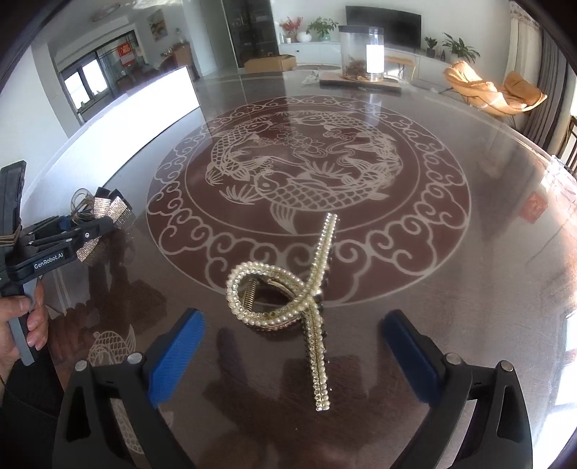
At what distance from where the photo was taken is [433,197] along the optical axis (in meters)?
0.158

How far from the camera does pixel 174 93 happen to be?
297 millimetres

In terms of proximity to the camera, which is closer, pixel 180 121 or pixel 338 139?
pixel 338 139

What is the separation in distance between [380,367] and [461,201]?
0.515 ft

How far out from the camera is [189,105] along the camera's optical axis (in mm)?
339

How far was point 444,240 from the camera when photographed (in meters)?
0.135

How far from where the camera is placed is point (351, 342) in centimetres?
11.0

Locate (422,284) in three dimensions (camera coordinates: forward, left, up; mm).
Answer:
(122, -81, -23)

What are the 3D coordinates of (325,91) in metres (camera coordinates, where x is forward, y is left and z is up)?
(0.314, -0.057, 0.273)

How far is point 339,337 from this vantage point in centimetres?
11.3

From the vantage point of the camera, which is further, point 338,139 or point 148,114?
point 148,114

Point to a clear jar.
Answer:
(362, 53)

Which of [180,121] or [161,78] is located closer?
[161,78]

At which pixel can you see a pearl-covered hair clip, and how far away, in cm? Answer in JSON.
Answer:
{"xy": [288, 289], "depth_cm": 11.0}

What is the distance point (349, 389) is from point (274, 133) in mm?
258

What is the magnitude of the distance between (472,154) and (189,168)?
0.343 meters

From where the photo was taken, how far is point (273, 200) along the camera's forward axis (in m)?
0.175

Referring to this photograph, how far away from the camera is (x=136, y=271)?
0.154 meters

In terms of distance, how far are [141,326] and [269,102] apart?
350 mm
